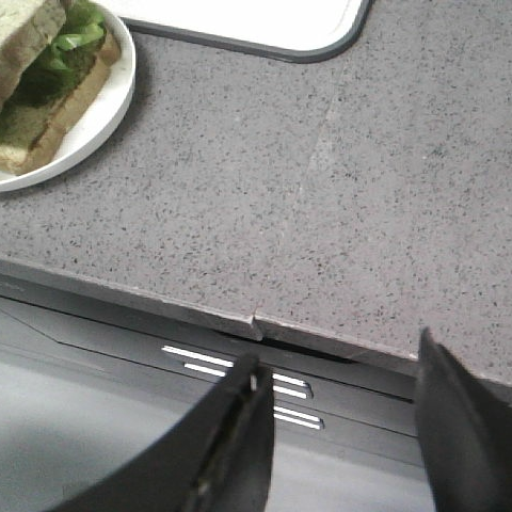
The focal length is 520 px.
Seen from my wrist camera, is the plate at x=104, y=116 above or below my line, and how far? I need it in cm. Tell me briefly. Estimate: 2.3 centimeters up.
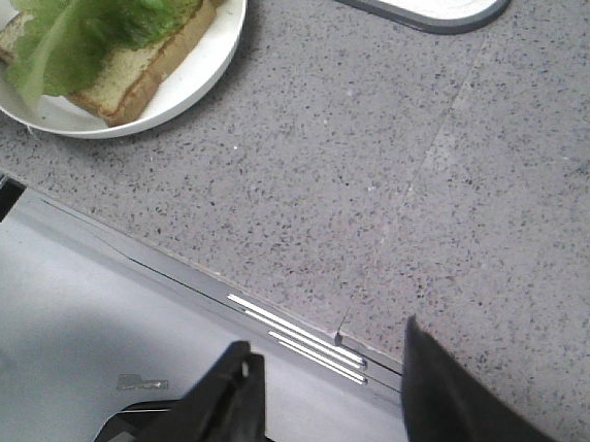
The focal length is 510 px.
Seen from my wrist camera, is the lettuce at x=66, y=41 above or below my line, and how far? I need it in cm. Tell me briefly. Estimate: 7.2 centimeters up.
